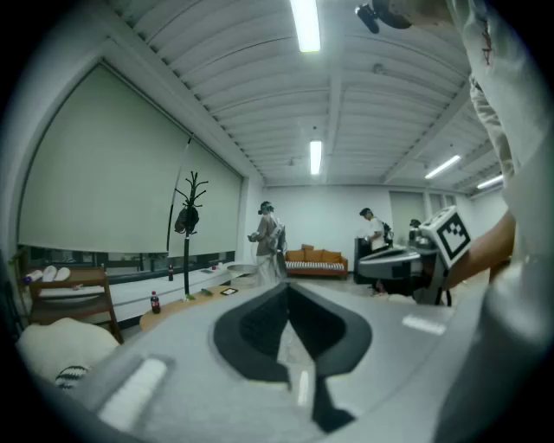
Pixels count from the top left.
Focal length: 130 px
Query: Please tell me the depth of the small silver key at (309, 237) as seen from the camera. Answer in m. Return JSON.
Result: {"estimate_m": null}
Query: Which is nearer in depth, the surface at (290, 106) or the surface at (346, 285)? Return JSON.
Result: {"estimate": "surface at (290, 106)"}
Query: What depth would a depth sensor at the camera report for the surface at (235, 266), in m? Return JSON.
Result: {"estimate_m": 2.3}
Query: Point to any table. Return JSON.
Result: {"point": [186, 305]}
